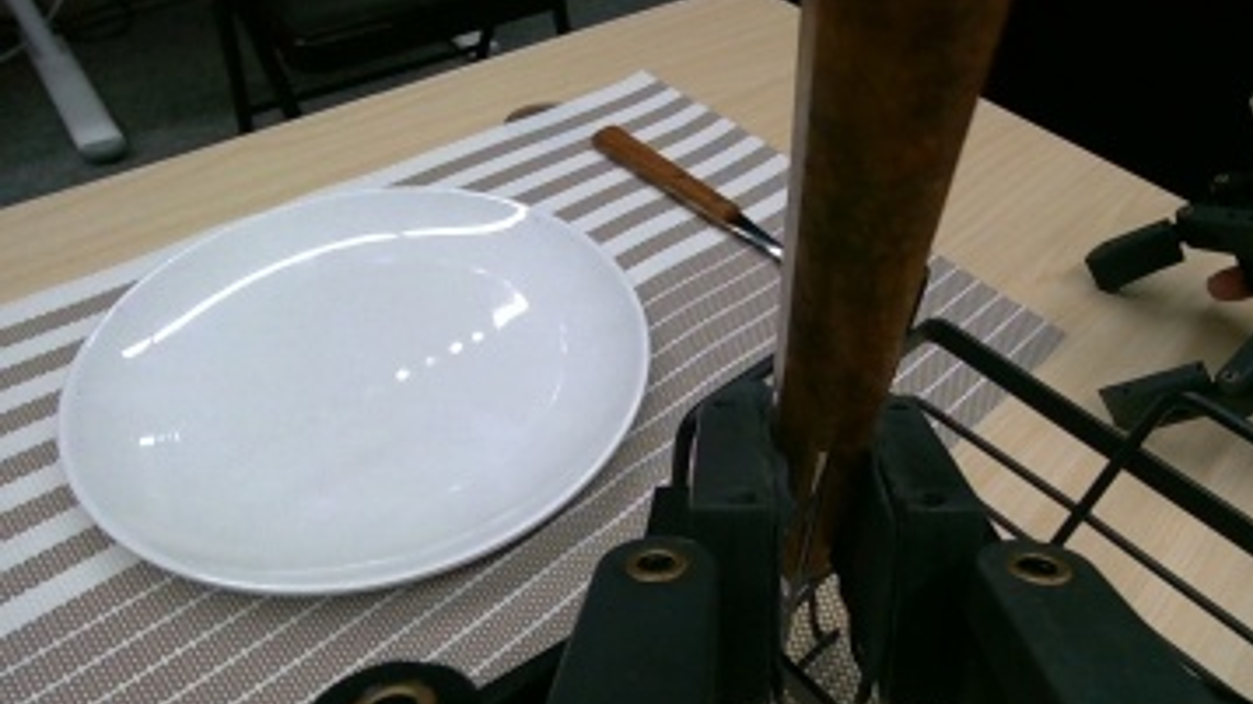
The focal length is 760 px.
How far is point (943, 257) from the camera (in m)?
0.386
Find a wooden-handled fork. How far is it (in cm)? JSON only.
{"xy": [691, 190], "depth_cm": 38.1}
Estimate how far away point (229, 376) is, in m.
0.283
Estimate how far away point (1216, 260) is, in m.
0.405
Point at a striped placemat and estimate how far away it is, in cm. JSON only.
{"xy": [159, 695], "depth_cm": 21.5}
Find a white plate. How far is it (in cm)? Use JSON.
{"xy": [341, 369], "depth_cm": 29.1}
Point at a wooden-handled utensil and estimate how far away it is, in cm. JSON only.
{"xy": [876, 204], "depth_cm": 5.9}
